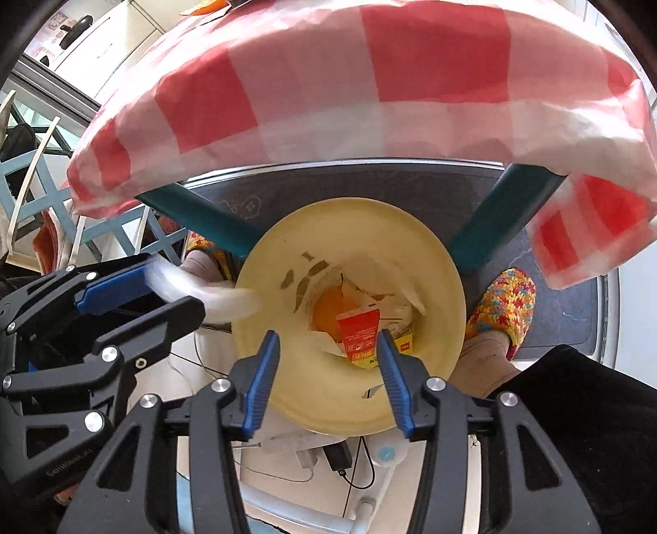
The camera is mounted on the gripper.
[request] Tell me how far it is between point column 269, row 159 and point column 378, row 133. Report lengths in cm. Use a full sentence.
[reply] The segment joining point column 269, row 159 and point column 378, row 133 has a length of 5.3 cm.
[request] Tell me how far it is between point column 489, row 116 and point column 341, row 230. Report lengths in cm. Use a full sentence.
[reply] The segment joining point column 489, row 116 and point column 341, row 230 has a length of 21.3 cm.
[request] Tell me how far it is between point column 409, row 140 and point column 263, row 212. Report lengths in cm. Use a full sentence.
[reply] The segment joining point column 409, row 140 and point column 263, row 212 has a length of 50.8 cm.
[request] Please verify whether the lens is less than 4 cm from point column 378, row 133.
[reply] No.
